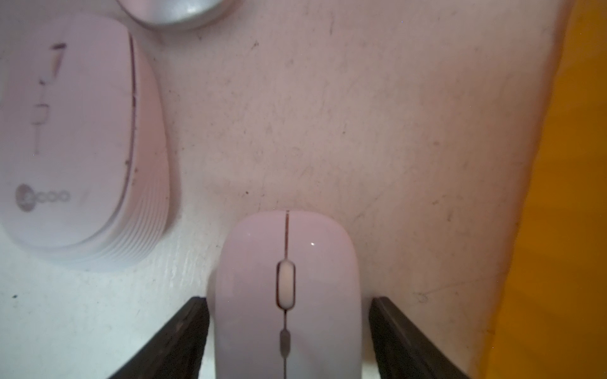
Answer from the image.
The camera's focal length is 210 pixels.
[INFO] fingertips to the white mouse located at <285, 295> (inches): 0.9
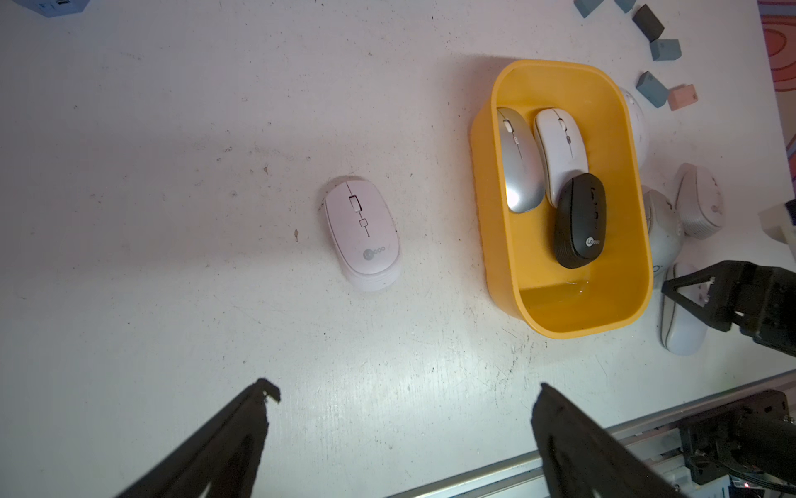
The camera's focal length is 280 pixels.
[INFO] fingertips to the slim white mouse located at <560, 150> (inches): 12.3
